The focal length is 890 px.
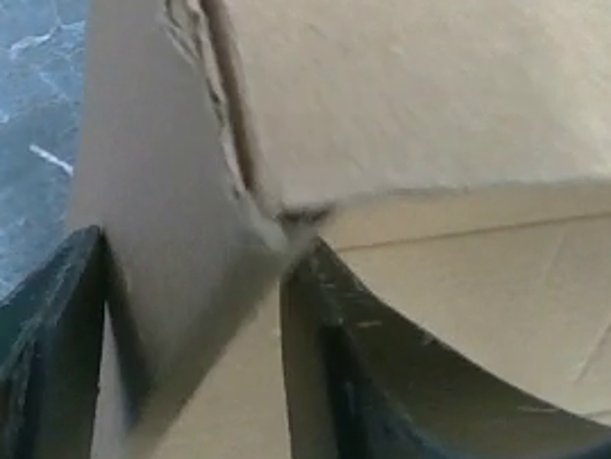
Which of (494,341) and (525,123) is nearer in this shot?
(525,123)

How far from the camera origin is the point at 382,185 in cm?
8.1

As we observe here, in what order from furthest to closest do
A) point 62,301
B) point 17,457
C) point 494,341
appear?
point 494,341 → point 62,301 → point 17,457

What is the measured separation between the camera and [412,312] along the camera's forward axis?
267mm

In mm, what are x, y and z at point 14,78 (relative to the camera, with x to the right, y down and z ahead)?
(-86, -44, 253)

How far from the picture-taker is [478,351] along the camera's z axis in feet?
0.89

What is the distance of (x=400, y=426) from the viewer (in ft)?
0.24

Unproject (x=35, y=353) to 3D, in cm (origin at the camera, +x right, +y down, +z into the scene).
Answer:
(-2.9, 1.3, 9.4)

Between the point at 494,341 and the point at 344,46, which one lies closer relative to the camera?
the point at 344,46

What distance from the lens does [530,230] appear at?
0.29 metres

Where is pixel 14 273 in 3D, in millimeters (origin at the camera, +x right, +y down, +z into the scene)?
(-79, 12, 238)

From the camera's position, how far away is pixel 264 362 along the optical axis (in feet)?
0.82

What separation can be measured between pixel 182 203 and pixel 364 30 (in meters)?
0.03

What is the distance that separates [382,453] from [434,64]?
0.04 m

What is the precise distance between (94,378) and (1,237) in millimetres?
120

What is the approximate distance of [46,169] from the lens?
249 millimetres

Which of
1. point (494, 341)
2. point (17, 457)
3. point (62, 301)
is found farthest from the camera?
point (494, 341)

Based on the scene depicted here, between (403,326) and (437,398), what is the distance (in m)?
0.02

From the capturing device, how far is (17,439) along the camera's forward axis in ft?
0.27

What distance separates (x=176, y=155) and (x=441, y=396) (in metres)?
0.04

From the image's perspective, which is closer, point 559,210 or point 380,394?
point 380,394

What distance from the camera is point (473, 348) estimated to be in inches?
10.63
